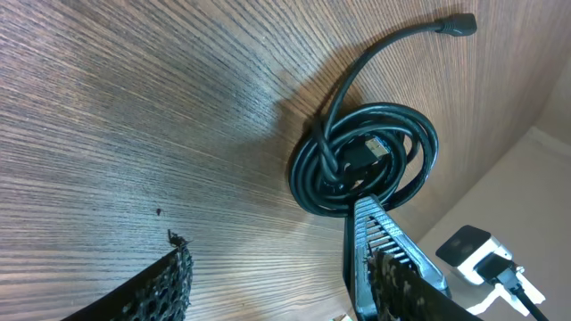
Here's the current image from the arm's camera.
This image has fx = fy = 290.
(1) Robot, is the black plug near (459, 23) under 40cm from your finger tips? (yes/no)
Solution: Yes
